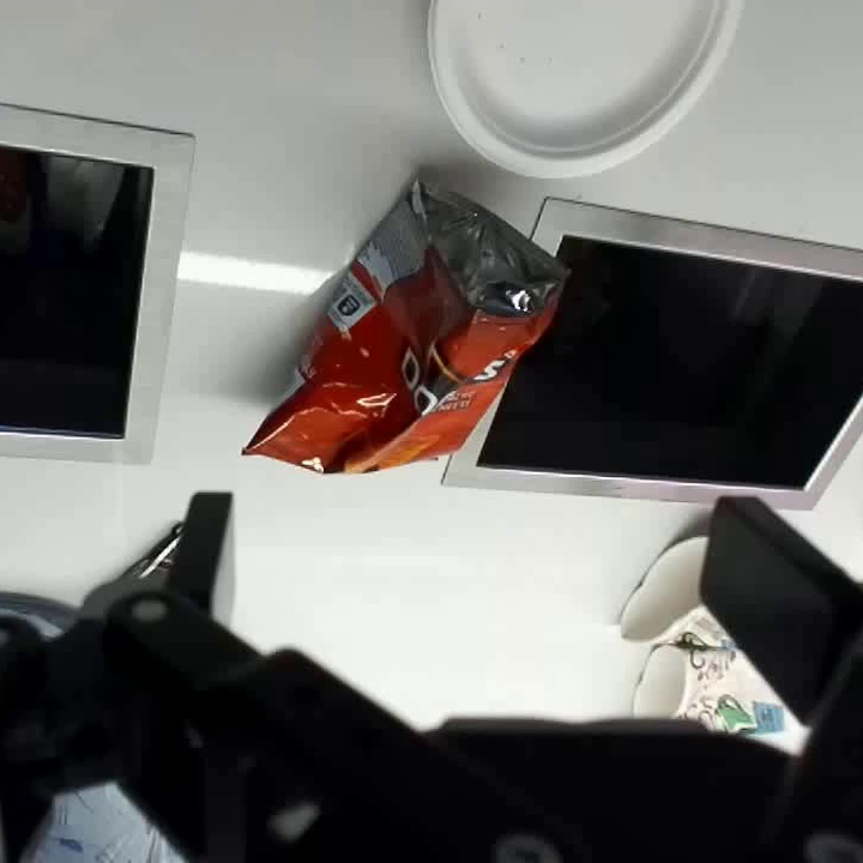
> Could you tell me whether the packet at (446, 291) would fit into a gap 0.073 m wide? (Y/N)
N
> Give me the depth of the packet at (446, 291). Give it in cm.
39.3 cm
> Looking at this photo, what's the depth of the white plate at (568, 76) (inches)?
16.6 in
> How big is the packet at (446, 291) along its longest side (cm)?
15.8 cm
